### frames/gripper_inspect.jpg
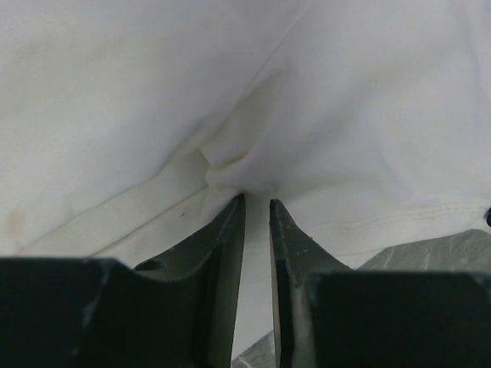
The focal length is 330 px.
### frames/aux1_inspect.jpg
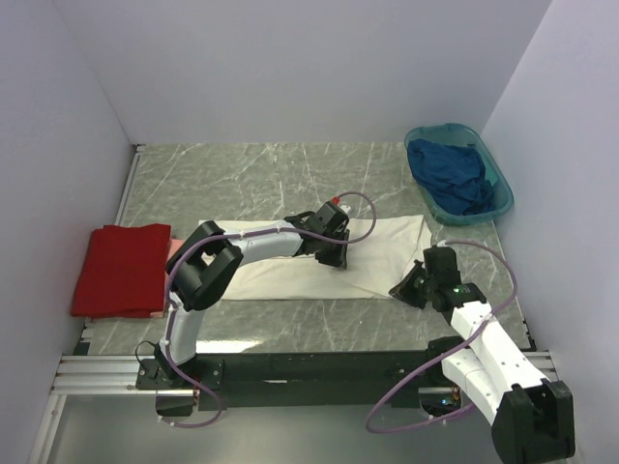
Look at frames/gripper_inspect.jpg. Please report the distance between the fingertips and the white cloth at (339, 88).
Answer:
About 6.4 cm.
